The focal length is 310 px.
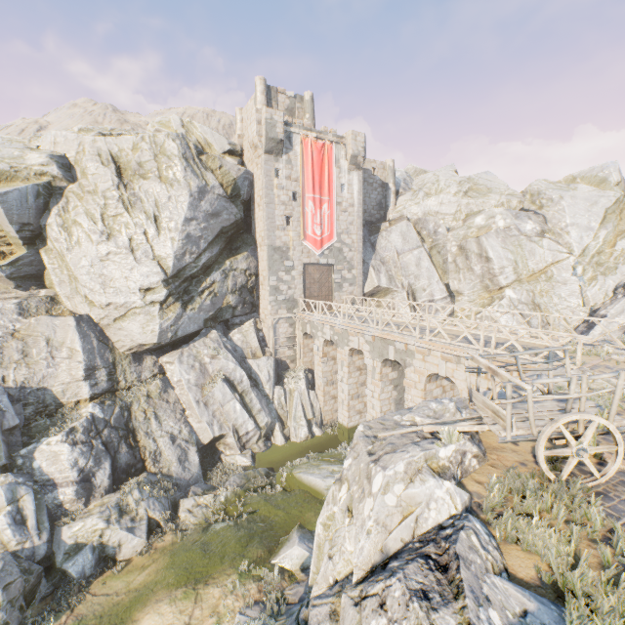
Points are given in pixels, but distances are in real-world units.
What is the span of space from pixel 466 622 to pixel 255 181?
25.7 metres

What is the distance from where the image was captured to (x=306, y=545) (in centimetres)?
1155

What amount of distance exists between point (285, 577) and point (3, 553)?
10.3m

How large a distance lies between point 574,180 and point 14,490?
45230 millimetres

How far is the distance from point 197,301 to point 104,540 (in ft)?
43.0

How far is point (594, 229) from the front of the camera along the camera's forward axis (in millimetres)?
25594

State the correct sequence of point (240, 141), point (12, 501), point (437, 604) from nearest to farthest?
1. point (437, 604)
2. point (12, 501)
3. point (240, 141)

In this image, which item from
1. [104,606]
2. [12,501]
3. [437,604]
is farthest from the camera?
[12,501]

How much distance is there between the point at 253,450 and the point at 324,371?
711 cm

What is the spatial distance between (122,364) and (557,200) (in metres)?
36.9

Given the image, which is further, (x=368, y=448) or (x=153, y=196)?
(x=153, y=196)

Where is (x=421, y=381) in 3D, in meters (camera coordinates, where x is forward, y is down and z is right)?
(14.90, 3.28, 5.19)

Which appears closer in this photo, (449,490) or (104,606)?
(449,490)

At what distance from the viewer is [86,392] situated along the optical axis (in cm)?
1672

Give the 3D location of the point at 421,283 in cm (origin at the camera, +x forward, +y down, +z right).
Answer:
(2952, -272, 1028)

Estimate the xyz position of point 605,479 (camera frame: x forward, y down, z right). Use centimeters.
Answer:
(496, 266, 465)

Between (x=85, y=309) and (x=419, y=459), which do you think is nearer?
(x=419, y=459)

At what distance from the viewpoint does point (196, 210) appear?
20.7 metres

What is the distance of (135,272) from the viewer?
1898cm

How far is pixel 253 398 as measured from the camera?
21.2 metres

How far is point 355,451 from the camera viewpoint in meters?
5.56

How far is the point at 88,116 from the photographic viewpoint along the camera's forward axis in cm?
6712

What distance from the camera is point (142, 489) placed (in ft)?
49.8
